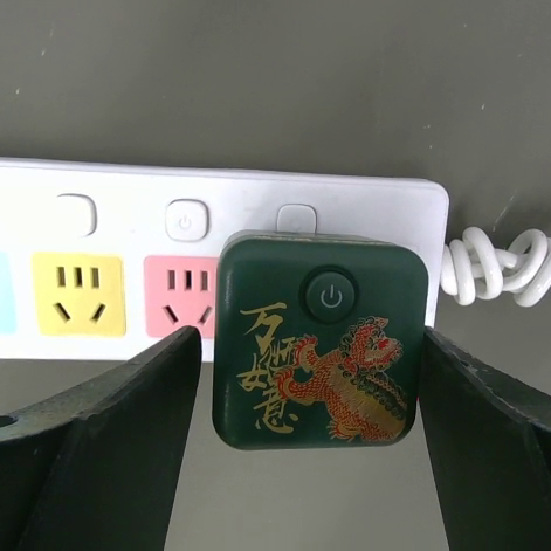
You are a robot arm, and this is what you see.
Prompt: After rotating the image 180 degrees, does the power strip appear to the left of the dark green cube plug?
[A] no [B] yes
Response: [A]

Prompt: Should the gripper head left in the camera's view if it wants to get sideways closer to the power strip?
[A] yes [B] no
Response: [A]

